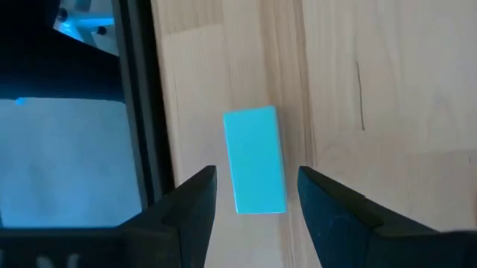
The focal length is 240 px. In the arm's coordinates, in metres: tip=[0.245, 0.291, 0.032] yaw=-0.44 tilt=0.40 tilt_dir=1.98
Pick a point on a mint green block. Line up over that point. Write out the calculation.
Mint green block: pixel (254, 170)
Spot straight below the gripper: (267, 167)
Gap right in the picture ≈ -0.007 m
Gap up in the picture ≈ -0.002 m
Picture right, in the arm's axes = (cos(yaw), sin(yaw)) = (cos(-0.44), sin(-0.44)) = (0.905, -0.426)
Picture up, in the arm's axes = (-sin(yaw), cos(yaw)) = (0.426, 0.905)
Move = gap right * picture right + gap up * picture up = -0.007 * (0.905, -0.426) + (-0.002) * (0.426, 0.905) = (-0.007, 0.001) m
Goal = tip + move = (0.245, 0.291) + (-0.007, 0.001) = (0.238, 0.292) m
Distance to move = sqrt((-0.007)^2 + 0.001^2) = 0.007 m
Lined up before the move (within 0.02 m)? 0.007 < 0.02, so yes
